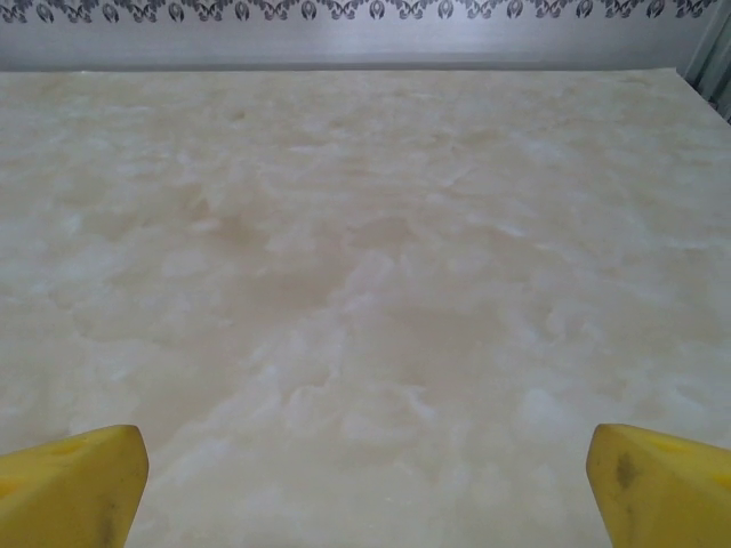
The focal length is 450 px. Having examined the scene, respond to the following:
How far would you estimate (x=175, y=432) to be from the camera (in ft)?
0.582

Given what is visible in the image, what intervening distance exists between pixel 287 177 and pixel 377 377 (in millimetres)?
158

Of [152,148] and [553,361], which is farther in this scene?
[152,148]

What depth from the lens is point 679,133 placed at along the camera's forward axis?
323 mm

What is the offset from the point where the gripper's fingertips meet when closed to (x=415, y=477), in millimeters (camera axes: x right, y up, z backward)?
(18, -38, -71)

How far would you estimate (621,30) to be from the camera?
1.292 ft

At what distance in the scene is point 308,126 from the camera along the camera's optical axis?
338mm

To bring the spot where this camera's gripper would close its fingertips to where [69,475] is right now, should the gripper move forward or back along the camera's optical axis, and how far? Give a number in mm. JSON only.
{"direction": "back", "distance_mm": 22}

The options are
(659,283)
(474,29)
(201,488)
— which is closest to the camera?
(201,488)

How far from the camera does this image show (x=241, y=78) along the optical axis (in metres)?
0.397

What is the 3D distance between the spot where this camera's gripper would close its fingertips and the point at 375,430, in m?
0.087

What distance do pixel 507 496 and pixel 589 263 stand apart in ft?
0.442

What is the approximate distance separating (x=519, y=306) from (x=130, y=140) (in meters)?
0.294

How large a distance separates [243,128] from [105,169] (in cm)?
10.0

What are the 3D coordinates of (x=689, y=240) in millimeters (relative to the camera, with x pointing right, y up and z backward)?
(180, 22, -248)

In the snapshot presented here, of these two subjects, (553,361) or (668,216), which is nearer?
(553,361)

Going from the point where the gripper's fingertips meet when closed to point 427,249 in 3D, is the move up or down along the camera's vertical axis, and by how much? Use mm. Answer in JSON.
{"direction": "up", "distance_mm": 51}

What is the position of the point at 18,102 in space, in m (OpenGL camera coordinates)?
(-0.291, 0.148, -0.373)

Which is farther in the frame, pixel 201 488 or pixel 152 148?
pixel 152 148

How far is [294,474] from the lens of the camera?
16.6 centimetres

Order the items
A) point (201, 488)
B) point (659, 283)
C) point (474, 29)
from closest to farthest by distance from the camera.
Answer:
1. point (201, 488)
2. point (659, 283)
3. point (474, 29)

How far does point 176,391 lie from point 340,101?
266 millimetres

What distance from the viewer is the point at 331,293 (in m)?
0.225

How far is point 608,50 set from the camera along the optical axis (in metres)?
0.405

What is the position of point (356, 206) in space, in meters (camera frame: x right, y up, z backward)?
(-0.005, 0.044, -0.272)

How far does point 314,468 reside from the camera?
167mm

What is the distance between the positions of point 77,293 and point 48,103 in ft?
0.789
